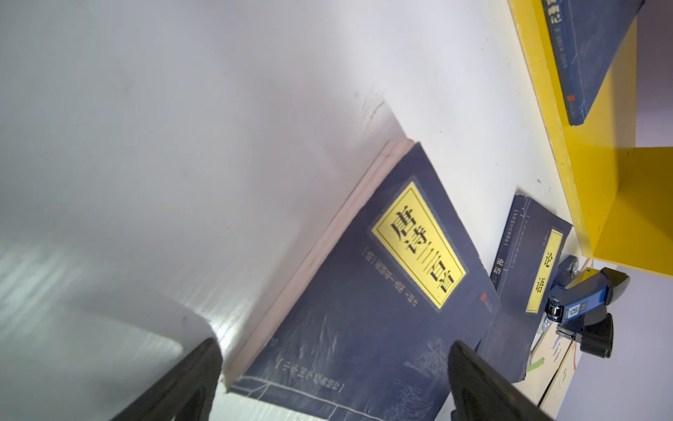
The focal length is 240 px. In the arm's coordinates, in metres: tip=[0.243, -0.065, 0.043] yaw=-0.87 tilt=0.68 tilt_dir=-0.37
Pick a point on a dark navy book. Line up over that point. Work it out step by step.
Dark navy book: pixel (536, 233)
Where the gripper would land: (315, 329)
Error right in the image ≈ 0.261 m
Error up in the image ≈ 0.007 m
Image right, in the arm's axes = (cos(yaw), sin(yaw)) = (cos(-0.87), sin(-0.87)) = (0.645, -0.764)
Image up, in the arm's axes = (-sin(yaw), cos(yaw)) = (0.764, 0.645)
Move = error right · image right + error up · image up = 0.261 · (0.645, -0.764) + 0.007 · (0.764, 0.645) = (0.174, -0.195) m
Target = tip + move = (0.243, -0.065) + (0.174, -0.195) = (0.417, -0.260) m
Distance to move = √(0.174² + (-0.195)²) = 0.261 m
Already lined up (within 0.02 m)? 0.261 ≥ 0.02, so no
